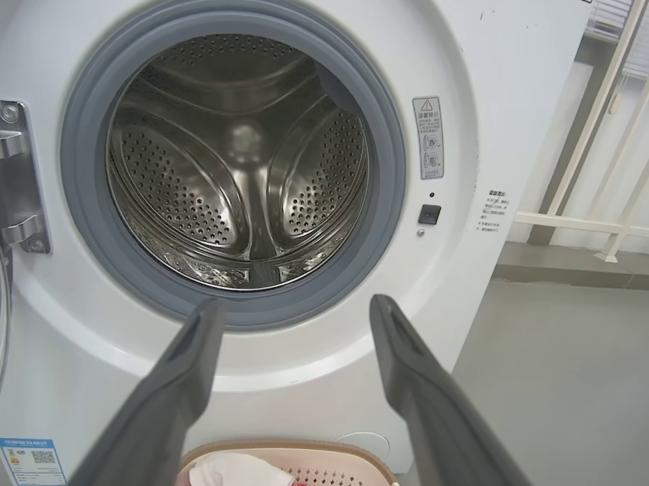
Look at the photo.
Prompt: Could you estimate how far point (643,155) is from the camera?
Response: The depth is 61.7 inches.

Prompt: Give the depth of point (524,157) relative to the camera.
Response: Estimated at 15.9 inches.

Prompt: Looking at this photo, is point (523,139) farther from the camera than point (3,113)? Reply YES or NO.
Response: YES

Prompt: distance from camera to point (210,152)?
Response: Point (210,152) sits about 28.0 inches away.

